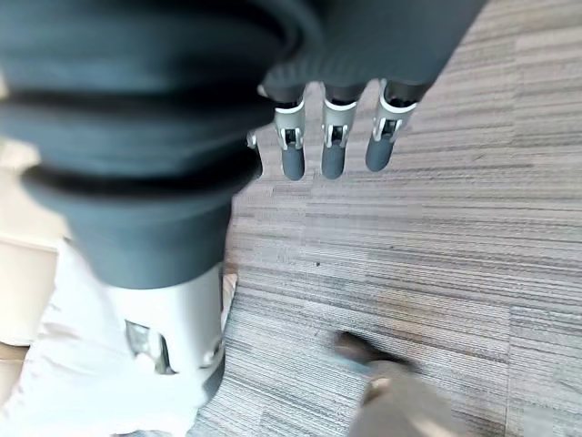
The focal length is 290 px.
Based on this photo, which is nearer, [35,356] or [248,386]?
[35,356]

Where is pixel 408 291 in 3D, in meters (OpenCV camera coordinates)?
(0.280, 0.127, 0.618)

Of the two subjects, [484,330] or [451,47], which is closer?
[451,47]

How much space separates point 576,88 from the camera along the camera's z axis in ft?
1.886

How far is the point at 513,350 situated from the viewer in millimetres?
516

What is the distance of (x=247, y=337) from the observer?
0.758 m

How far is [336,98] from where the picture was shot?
0.395 feet

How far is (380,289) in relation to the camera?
0.645 m

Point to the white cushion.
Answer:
(81, 365)

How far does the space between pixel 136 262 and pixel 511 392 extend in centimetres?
68.2

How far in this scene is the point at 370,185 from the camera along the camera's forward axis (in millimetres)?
723

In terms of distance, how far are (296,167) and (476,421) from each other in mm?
609

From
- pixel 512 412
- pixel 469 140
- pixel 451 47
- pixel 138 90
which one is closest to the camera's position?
pixel 138 90

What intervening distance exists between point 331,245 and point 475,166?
1.165 feet

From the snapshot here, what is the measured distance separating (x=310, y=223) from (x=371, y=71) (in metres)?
0.703

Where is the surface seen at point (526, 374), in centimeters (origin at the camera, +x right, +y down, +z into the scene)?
(43.2, 24.8, 49.9)

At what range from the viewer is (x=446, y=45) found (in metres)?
0.065

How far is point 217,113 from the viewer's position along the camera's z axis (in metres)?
0.049
